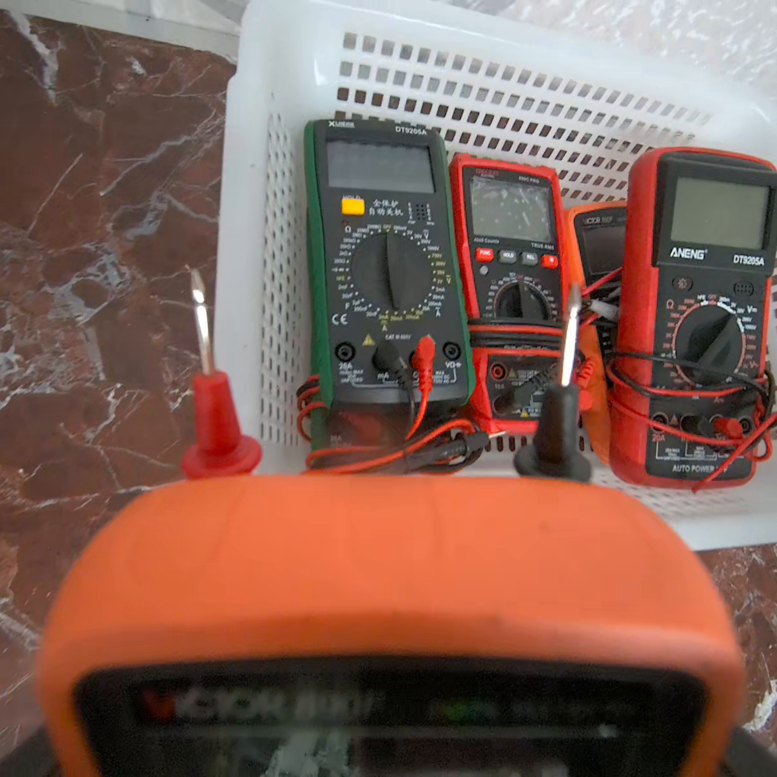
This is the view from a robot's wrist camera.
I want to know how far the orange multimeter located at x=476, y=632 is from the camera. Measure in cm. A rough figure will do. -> Approximately 4 cm.
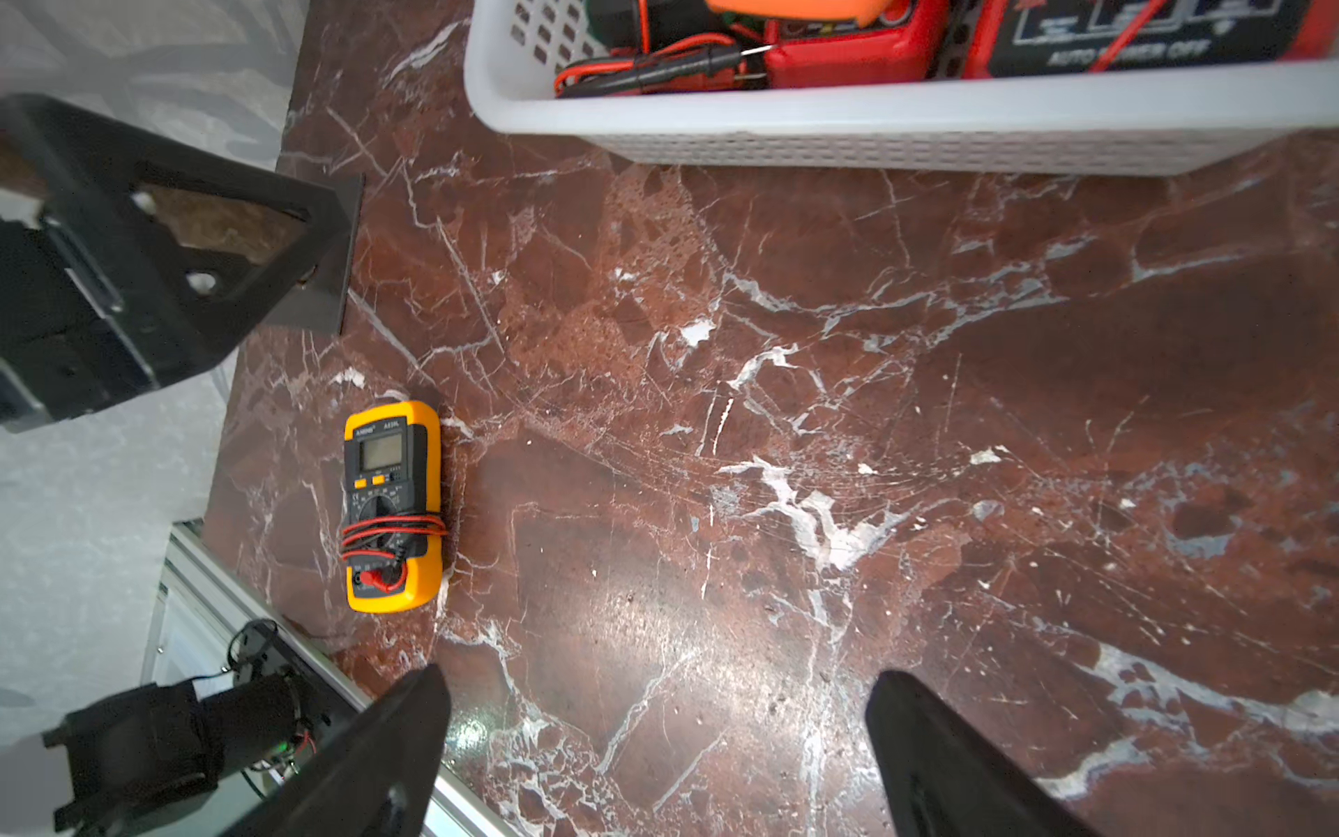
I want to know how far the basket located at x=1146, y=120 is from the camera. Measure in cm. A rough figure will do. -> Approximately 12 cm.
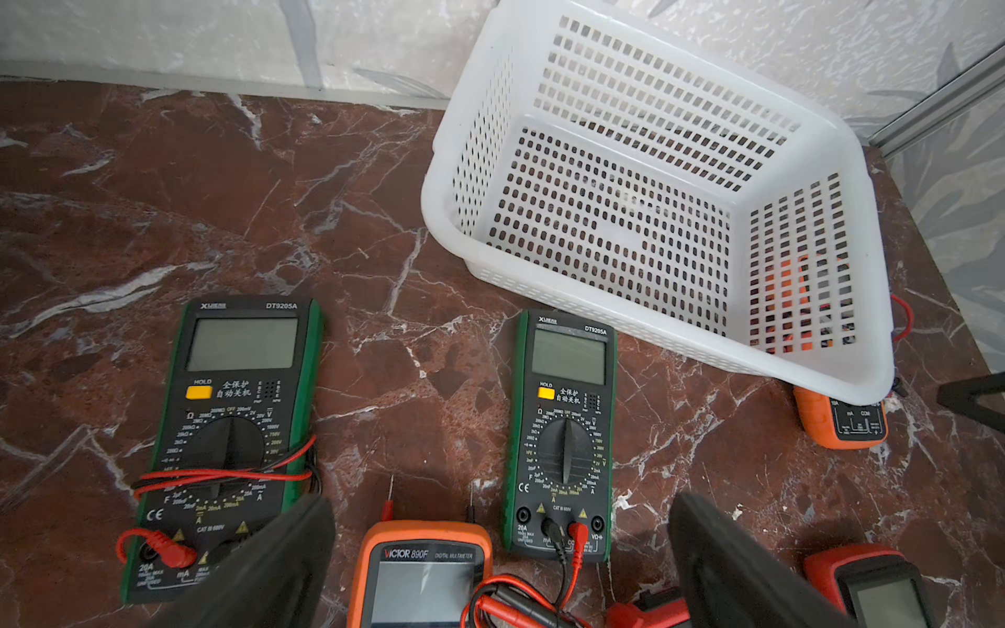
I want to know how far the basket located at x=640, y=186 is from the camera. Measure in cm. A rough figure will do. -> Approximately 39 cm.
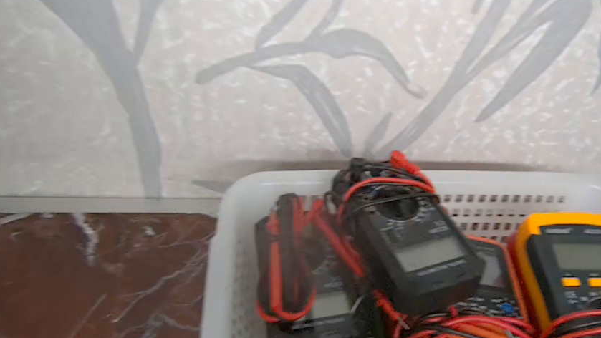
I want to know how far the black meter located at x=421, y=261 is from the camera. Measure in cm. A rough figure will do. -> Approximately 30 cm.
